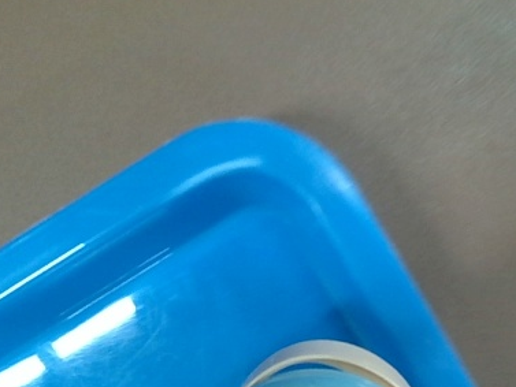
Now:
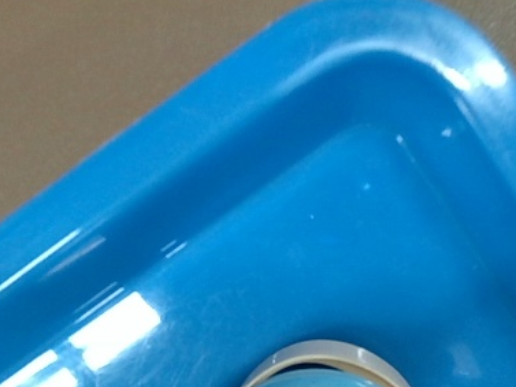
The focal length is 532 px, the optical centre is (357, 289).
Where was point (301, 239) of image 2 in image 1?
[204, 294]
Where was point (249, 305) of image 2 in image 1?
[160, 345]
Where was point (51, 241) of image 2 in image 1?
out of view
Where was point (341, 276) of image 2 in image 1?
[236, 325]
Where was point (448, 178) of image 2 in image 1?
[320, 255]
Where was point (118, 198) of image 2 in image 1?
[44, 268]
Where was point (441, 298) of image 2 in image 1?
hidden
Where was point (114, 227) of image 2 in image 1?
[42, 288]
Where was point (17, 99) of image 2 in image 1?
out of view
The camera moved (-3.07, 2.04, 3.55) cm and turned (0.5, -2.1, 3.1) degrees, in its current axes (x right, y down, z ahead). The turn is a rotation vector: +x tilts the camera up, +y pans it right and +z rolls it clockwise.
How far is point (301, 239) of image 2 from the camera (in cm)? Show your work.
Same point in image 1: (204, 294)
Lens distortion: small
With the camera's turn undone = (204, 294) rotated by (-0.5, 2.1, -3.1) degrees = (225, 306)
Disparity in x = 225 - 301 = -76 px
Pixels from centre = 225 - 357 = -132 px
Depth = (focal length * move right - pixels from centre * move ahead) / disparity = (532 * (-3.07) - (-132) * 3.55) / (-76) = (-1633.24 - (-468.6)) / (-76) = -1164.64 / (-76) = 15.3 cm
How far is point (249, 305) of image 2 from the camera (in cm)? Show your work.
Same point in image 1: (160, 345)
Lens distortion: small
With the camera's turn undone = (160, 345) rotated by (-0.5, 2.1, -3.1) degrees = (185, 359)
Disparity in x = 185 - 249 = -64 px
Pixels from centre = 185 - 357 = -172 px
Depth = (focal length * move right - pixels from centre * move ahead) / disparity = (532 * (-3.07) - (-172) * 3.55) / (-64) = (-1633.24 - (-610.6)) / (-64) = -1022.64 / (-64) = 16.0 cm
